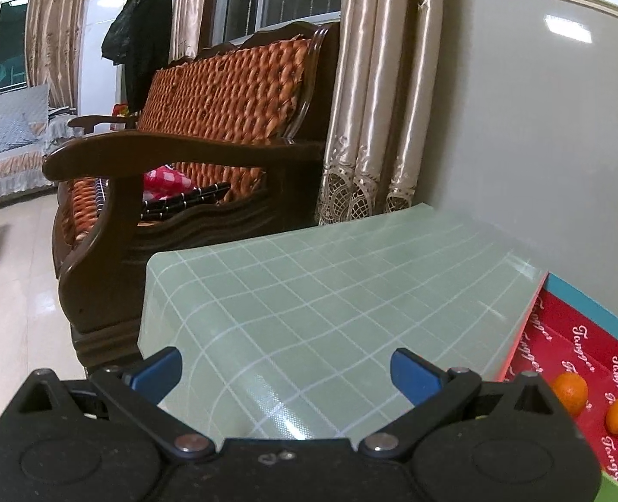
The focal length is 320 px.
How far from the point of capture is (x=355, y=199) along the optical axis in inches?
24.69

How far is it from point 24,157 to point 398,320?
8.760 ft

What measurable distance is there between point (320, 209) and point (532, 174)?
45.7 cm

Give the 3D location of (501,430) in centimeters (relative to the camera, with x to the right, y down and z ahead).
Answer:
(4.5, 4.0, 5.6)

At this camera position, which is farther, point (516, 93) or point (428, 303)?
point (516, 93)

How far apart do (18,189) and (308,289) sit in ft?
8.504

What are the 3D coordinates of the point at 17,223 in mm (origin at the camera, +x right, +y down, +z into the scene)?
(-1814, -213, 1391)

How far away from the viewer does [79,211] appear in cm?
63.3

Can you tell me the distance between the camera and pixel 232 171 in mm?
827

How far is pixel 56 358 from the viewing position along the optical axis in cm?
67.1

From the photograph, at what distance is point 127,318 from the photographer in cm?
58.1

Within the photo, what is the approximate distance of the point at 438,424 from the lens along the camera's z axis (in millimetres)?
65

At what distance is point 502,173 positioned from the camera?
52.4cm

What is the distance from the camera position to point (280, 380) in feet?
0.628

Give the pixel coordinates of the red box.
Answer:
[572, 344]

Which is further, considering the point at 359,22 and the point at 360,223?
the point at 359,22

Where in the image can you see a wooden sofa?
(192, 162)

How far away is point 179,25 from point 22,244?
1.498 metres

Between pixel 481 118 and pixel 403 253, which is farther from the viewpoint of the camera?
pixel 481 118

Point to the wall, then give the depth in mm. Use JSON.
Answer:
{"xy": [533, 154], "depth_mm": 466}

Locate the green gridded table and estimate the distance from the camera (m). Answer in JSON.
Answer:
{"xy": [317, 292], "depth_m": 0.291}
